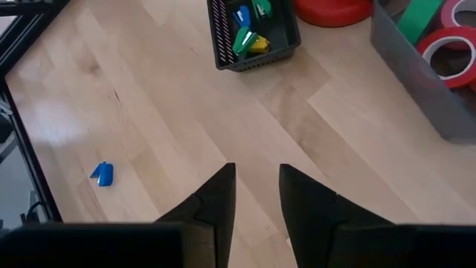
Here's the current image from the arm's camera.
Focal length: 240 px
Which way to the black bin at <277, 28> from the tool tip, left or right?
right
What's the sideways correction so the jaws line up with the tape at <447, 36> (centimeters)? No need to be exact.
right: 20
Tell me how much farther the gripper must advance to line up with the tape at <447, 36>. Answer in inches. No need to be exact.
7
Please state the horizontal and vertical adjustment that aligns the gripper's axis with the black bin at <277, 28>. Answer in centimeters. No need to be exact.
right: 5, up: 7
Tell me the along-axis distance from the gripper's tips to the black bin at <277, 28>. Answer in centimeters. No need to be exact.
30
